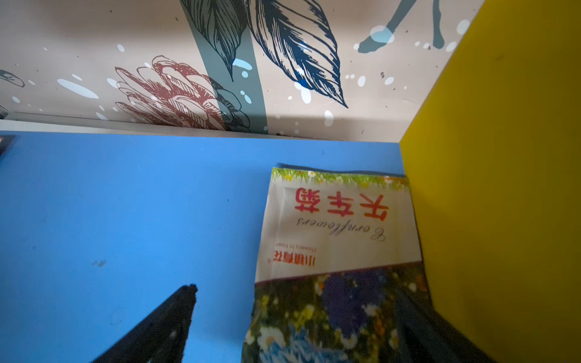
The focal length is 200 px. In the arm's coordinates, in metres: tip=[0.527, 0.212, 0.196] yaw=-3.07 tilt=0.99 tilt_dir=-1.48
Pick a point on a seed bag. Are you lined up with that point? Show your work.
Seed bag: at (339, 227)
Where the gripper would land if lowered straight down: (294, 297)
Error right in the picture ≈ 0.031 m
Error up in the picture ≈ 0.040 m
Picture right, in the arm's axes = (cos(yaw), sin(yaw)) = (cos(-3.07), sin(-3.07)) = (-0.997, -0.072)
Picture up, in the arm's axes = (-sin(yaw), cos(yaw)) = (0.072, -0.997)
Move = error right * picture right + error up * picture up = 0.031 * (-0.997, -0.072) + 0.040 * (0.072, -0.997) = (-0.028, -0.042) m
Goal = tip + move = (0.527, 0.212) + (-0.028, -0.042) = (0.499, 0.170) m
Length of the move = sqrt((-0.028)^2 + (-0.042)^2) = 0.050 m
Lined up (within 0.02 m)? 0.050 >= 0.02, so no
